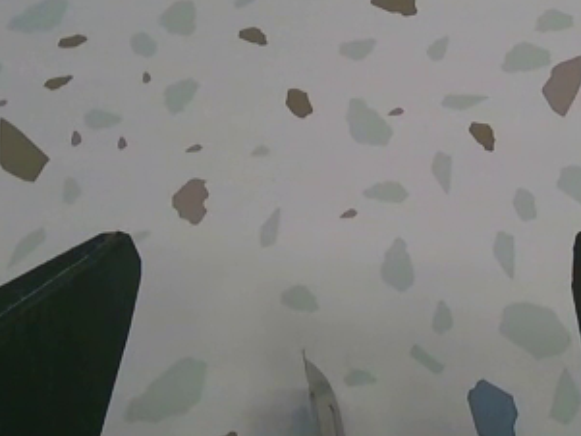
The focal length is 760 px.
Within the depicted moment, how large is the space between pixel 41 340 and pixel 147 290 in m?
0.125

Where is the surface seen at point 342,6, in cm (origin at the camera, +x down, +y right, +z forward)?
(-8.1, 2.0, 28.3)

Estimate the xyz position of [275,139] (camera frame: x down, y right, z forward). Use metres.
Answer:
(-0.027, -0.005, 0.258)

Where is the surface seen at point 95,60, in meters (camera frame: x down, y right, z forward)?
(-0.060, -0.073, 0.291)

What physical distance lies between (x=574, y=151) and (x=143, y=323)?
144mm

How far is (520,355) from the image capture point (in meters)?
0.208

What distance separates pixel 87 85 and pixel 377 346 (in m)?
0.147

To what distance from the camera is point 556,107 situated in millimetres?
244

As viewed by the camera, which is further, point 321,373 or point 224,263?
point 224,263

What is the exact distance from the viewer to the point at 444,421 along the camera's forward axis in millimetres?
204

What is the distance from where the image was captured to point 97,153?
10.60 inches

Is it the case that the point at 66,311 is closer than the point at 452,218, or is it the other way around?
the point at 66,311

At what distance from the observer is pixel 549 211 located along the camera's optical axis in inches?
8.91

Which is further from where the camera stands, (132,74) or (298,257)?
(132,74)

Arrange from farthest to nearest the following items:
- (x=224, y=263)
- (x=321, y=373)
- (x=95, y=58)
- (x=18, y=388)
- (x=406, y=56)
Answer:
(x=95, y=58) > (x=406, y=56) > (x=224, y=263) > (x=321, y=373) > (x=18, y=388)

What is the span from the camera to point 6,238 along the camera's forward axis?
25.9cm

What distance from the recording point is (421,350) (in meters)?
0.214

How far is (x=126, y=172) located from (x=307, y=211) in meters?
0.065

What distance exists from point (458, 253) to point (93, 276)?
0.123m

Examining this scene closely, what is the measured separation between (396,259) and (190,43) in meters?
0.120

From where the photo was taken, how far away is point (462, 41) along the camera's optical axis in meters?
0.264

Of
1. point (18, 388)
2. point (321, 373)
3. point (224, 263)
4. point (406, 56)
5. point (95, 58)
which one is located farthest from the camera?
point (95, 58)

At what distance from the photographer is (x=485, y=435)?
0.200m
